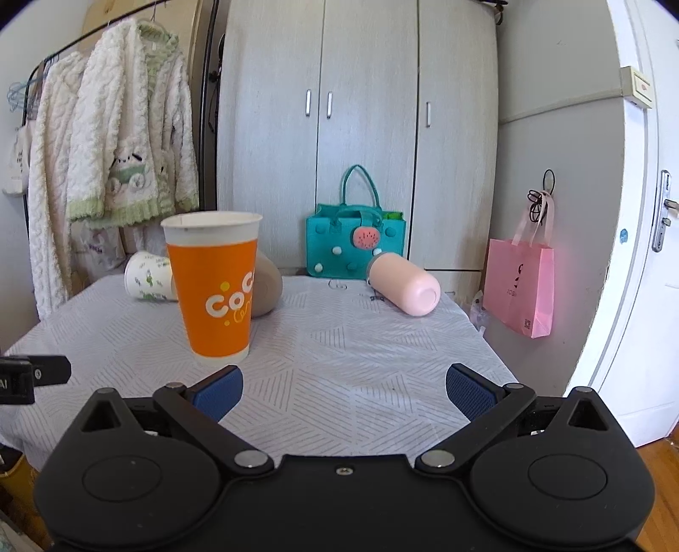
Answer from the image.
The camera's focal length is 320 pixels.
pixel (599,167) compared to pixel (339,404), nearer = pixel (339,404)
depth margin pixel (113,322) over pixel (184,237) = 10.7 cm
pixel (513,49) vs pixel (145,86) closest = pixel (145,86)
depth at pixel (405,191) = 109.6 cm
